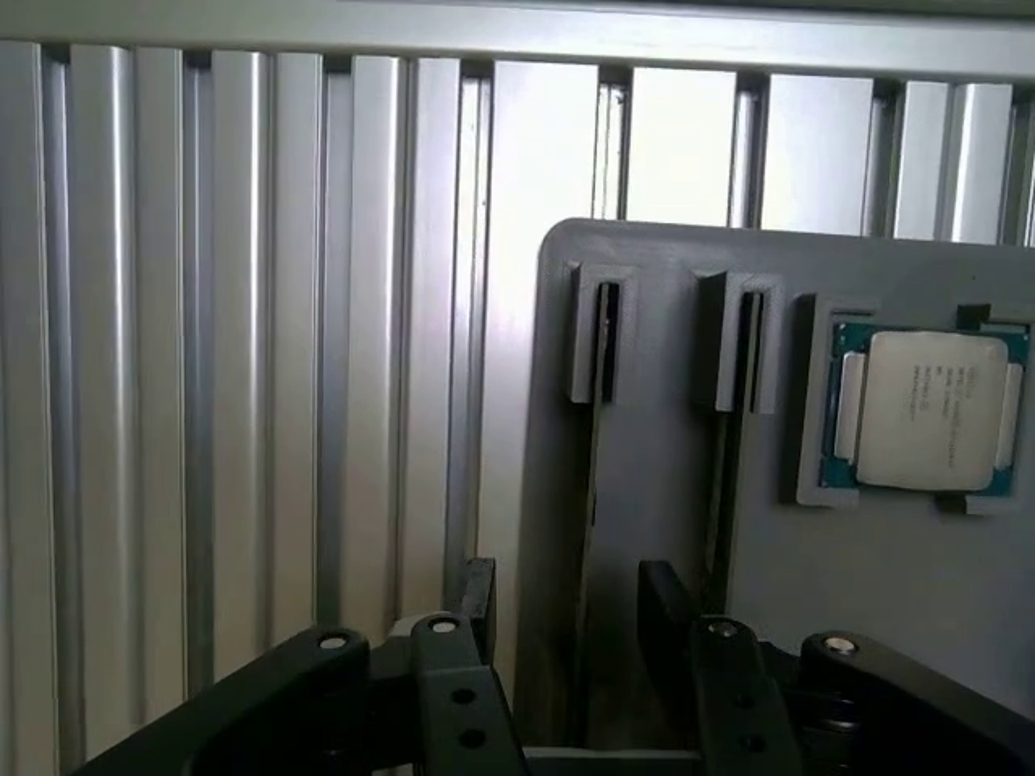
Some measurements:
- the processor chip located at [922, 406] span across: 0.052 m
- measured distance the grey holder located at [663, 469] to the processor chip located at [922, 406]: 0.070 m
